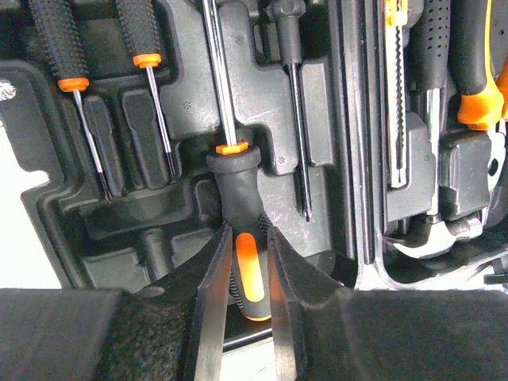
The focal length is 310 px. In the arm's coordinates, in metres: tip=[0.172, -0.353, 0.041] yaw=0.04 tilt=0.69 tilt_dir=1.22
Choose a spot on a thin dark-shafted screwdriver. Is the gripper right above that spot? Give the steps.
Thin dark-shafted screwdriver: at (53, 19)
Spot straight below the gripper: (248, 233)
Gap right in the image: about -0.072 m
Gap up in the image: about 0.089 m
Image right, in the arm's axes = (cos(yaw), sin(yaw)) = (cos(0.04), sin(0.04)) = (0.999, 0.040)
Image up, in the arm's axes = (-sin(yaw), cos(yaw)) = (-0.040, 0.999)
Move = gap right * image right + gap up * image up = -0.072 * (0.999, 0.040) + 0.089 * (-0.040, 0.999) = (-0.075, 0.086) m
New position = tip + move = (0.172, -0.353) + (-0.075, 0.086) = (0.097, -0.267) m
Length of the move = sqrt((-0.075)^2 + 0.086^2) = 0.114 m
Lined up (within 0.02 m)? 0.114 >= 0.02, so no
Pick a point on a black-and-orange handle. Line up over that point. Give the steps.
Black-and-orange handle: at (482, 101)
Spot straight below the gripper: (248, 233)
Gap right in the image: about 0.144 m
Gap up in the image: about 0.065 m
Image right, in the arm's axes = (cos(yaw), sin(yaw)) = (cos(0.04), sin(0.04)) = (0.999, 0.040)
Image up, in the arm's axes = (-sin(yaw), cos(yaw)) = (-0.040, 0.999)
Move = gap right * image right + gap up * image up = 0.144 * (0.999, 0.040) + 0.065 * (-0.040, 0.999) = (0.141, 0.071) m
New position = tip + move = (0.172, -0.353) + (0.141, 0.071) = (0.313, -0.282) m
Length of the move = sqrt(0.141^2 + 0.071^2) = 0.158 m
Lined up before moving (within 0.02 m)? 0.158 >= 0.02, so no
